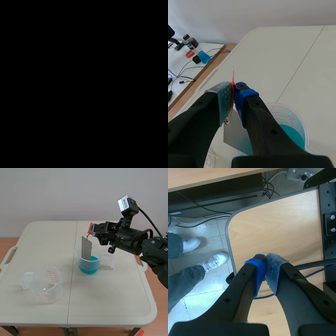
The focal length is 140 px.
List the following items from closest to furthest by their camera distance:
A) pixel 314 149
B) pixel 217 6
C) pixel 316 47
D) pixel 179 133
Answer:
1. pixel 179 133
2. pixel 314 149
3. pixel 316 47
4. pixel 217 6

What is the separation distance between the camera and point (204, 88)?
1.471 ft

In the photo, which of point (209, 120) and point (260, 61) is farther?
point (260, 61)

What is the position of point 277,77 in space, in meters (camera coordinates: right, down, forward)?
(0.063, -0.016, 0.357)

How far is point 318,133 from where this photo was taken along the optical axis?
0.242 m

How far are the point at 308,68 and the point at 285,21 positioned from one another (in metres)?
0.370

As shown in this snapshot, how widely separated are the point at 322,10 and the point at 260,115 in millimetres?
556

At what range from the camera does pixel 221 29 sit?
0.954 m

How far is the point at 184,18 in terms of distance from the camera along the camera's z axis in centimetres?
112.7

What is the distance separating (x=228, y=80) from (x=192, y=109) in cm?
34.9

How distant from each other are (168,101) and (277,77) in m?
0.817

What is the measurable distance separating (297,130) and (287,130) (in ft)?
0.072

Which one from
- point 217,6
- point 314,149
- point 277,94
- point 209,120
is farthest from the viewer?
point 217,6

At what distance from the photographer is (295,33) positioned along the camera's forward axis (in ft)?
1.415

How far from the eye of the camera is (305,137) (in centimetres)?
17.5

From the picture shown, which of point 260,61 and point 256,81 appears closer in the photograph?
point 256,81

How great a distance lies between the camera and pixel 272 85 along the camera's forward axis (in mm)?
347

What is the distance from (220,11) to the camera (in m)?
0.810

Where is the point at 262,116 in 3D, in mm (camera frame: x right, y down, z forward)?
(6, 18, 77)

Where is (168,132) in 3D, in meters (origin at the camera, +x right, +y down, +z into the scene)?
(-0.038, 0.022, 0.062)

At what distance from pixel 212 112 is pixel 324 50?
0.338 m

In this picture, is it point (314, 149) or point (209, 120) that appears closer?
point (209, 120)

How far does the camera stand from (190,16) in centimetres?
105.4
